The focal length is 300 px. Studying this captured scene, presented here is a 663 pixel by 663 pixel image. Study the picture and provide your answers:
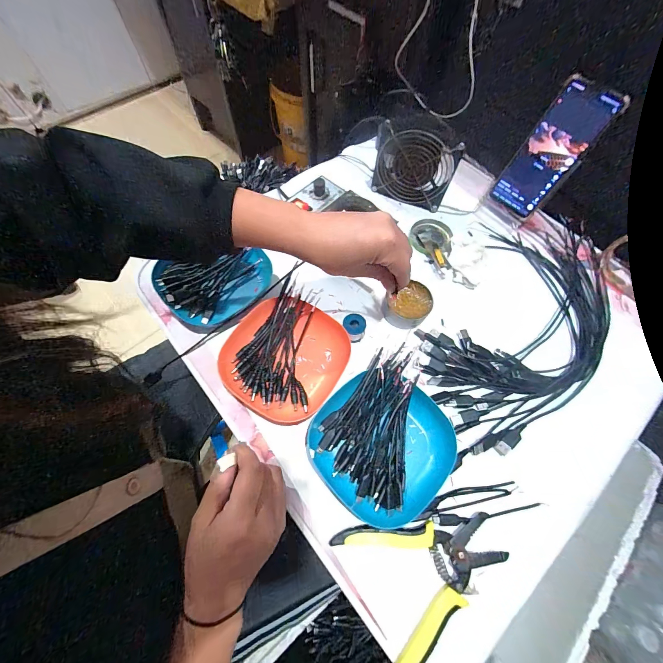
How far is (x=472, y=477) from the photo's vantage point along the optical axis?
1.076 feet

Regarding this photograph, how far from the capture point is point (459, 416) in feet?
1.15

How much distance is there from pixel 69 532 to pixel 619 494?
86.0cm

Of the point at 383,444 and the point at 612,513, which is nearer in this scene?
the point at 383,444

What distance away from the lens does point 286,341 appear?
0.37 m

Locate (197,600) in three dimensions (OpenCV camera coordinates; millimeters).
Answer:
(-105, 210, 233)

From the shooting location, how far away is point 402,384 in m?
0.34

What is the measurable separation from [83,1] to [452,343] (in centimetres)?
188.8

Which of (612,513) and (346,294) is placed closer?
(346,294)

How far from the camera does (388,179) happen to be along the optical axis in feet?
1.58

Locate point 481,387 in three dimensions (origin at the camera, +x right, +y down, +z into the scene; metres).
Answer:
(0.182, 0.068, 0.362)

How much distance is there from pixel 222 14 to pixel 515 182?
31.73 inches

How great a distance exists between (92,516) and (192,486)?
0.17 metres

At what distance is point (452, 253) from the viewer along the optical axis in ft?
1.47

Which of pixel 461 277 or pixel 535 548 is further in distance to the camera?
pixel 461 277

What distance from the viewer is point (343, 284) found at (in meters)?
0.43

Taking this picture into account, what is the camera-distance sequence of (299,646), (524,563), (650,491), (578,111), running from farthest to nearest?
(650,491) → (299,646) → (578,111) → (524,563)

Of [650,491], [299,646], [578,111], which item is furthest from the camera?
[650,491]

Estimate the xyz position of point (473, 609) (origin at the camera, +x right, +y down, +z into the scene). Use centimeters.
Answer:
(13.1, 25.6, 27.5)

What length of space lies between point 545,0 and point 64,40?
1.89 meters

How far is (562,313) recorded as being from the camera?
413 mm

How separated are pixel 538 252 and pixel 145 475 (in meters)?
0.58

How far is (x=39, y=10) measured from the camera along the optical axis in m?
1.20
